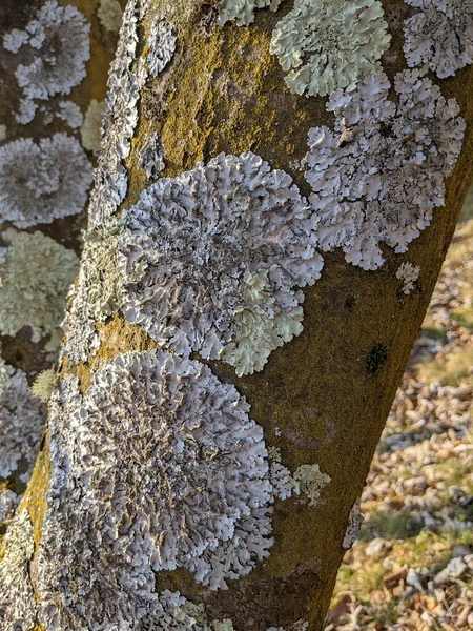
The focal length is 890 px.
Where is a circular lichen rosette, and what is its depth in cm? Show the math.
Pixel: (149, 487)
Edges: (78, 626), (206, 367)
Apparent size = sqrt((206 - 78)^2 + (626 - 367)^2) = 289 px
Physical size ≈ 12.7 cm
Distance = focal length * physical size / apparent size = 890 * 12.7 / 289 = 39.1 cm
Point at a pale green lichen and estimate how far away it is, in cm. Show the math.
Pixel: (259, 326)
Edges: (245, 373), (267, 270)
Apparent size = sqrt((267 - 245)^2 + (373 - 270)^2) = 105 px
Physical size ≈ 4.5 cm
Distance = focal length * physical size / apparent size = 890 * 4.5 / 105 = 38.1 cm
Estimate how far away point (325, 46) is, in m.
0.37
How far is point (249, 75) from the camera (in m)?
0.38
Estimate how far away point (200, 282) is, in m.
0.38
